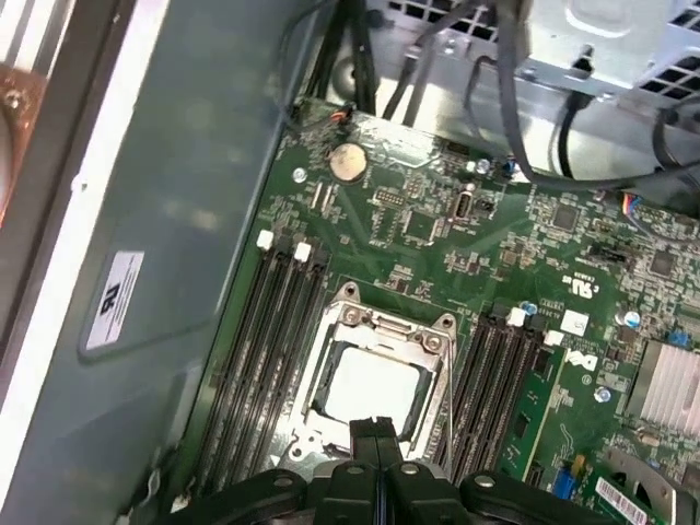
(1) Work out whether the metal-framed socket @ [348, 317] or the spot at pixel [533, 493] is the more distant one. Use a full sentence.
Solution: Of the metal-framed socket @ [348, 317] and the spot at pixel [533, 493], the one with the larger depth is the metal-framed socket @ [348, 317].
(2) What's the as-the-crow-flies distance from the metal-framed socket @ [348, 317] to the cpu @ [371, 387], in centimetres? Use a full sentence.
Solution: The direct distance between the metal-framed socket @ [348, 317] and the cpu @ [371, 387] works out to 3.9 centimetres.
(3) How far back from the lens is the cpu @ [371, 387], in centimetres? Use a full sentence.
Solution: The camera sees the cpu @ [371, 387] at a depth of 22.9 centimetres.
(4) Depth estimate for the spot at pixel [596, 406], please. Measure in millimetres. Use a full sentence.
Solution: From the lens, the spot at pixel [596, 406] is about 235 millimetres away.
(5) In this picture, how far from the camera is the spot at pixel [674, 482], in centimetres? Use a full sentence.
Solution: The spot at pixel [674, 482] appears at a camera distance of 17.8 centimetres.
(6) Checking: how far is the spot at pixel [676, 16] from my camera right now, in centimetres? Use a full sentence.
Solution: Looking through the camera, the spot at pixel [676, 16] is about 18.6 centimetres away.
